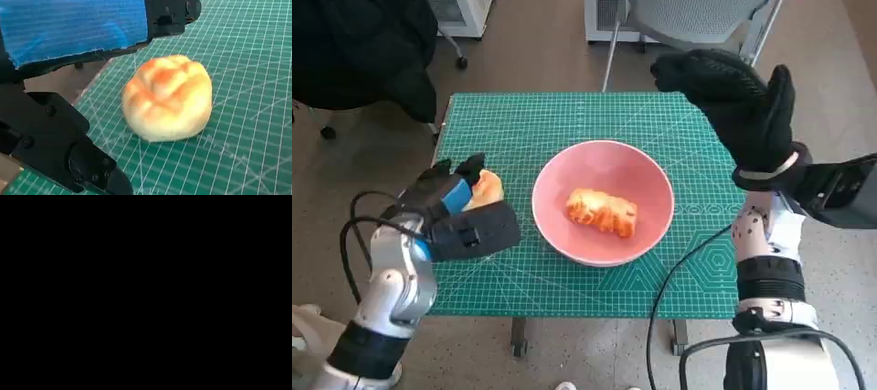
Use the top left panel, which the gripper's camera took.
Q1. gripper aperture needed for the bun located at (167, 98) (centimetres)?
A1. about 7.5 centimetres

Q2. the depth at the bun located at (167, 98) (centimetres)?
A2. about 18.6 centimetres

